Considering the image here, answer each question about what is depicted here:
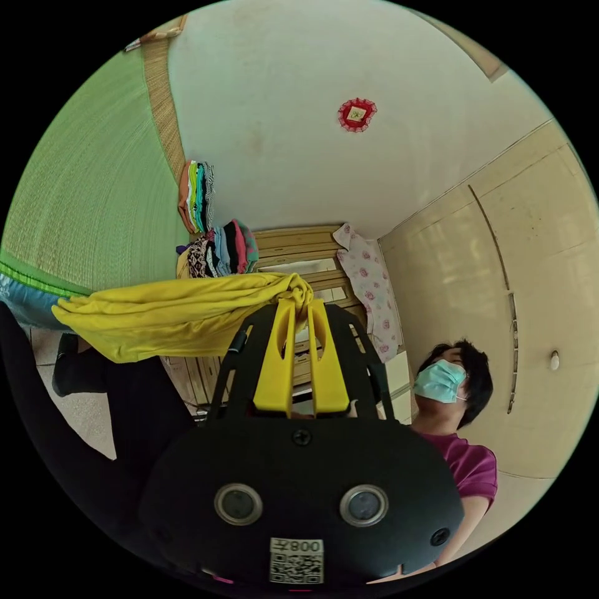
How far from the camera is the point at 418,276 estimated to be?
2.439 metres

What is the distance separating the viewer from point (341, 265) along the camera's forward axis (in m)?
2.204

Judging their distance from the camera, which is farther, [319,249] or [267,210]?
[319,249]

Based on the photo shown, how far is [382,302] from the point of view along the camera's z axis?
88.06 inches

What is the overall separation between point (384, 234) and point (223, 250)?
280.1 cm

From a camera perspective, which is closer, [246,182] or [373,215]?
[246,182]

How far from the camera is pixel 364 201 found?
1.951 metres

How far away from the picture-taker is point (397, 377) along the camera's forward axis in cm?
236.0

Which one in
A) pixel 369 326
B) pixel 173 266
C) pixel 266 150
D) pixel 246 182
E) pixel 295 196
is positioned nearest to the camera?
pixel 173 266

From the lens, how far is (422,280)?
2384 mm

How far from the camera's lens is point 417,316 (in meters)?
2.550

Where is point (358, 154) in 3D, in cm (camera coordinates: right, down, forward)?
(52.4, -138.6, 121.3)

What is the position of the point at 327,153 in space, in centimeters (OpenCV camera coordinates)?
(22.4, -132.5, 118.5)

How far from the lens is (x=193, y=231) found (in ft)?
3.589

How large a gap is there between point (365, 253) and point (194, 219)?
2142 mm

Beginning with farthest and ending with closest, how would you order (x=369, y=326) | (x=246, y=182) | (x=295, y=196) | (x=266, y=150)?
1. (x=369, y=326)
2. (x=295, y=196)
3. (x=246, y=182)
4. (x=266, y=150)

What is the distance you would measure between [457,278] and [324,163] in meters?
2.205

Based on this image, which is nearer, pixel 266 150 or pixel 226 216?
pixel 266 150

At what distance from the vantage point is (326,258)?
2.278m

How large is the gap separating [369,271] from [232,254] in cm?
174.9

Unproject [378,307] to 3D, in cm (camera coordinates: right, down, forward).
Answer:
(101.7, 4.0, 219.1)

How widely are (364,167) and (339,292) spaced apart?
1.517m

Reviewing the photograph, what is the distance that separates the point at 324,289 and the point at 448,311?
1.867 meters
